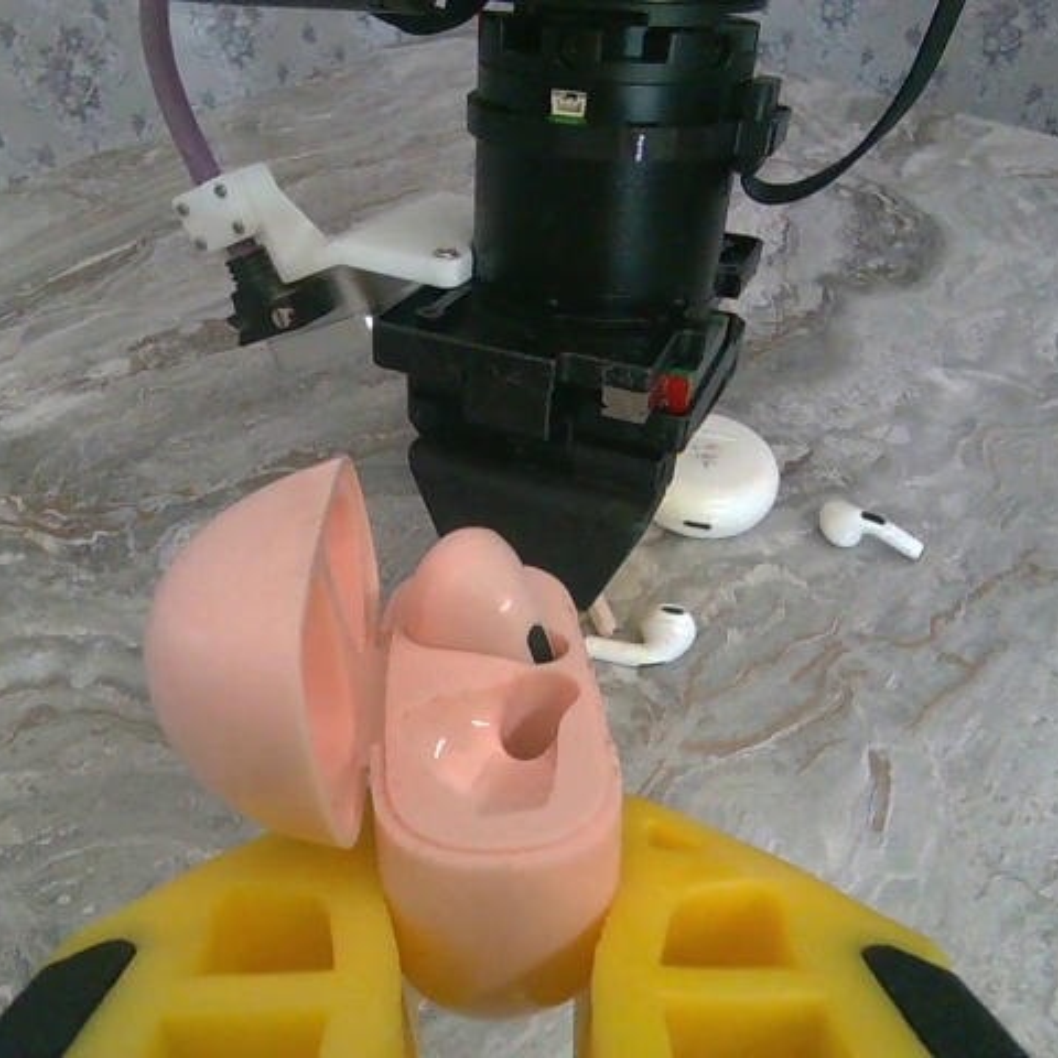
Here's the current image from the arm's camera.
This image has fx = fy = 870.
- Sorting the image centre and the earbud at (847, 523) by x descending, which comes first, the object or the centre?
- the object
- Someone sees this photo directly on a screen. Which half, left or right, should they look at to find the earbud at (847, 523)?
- right
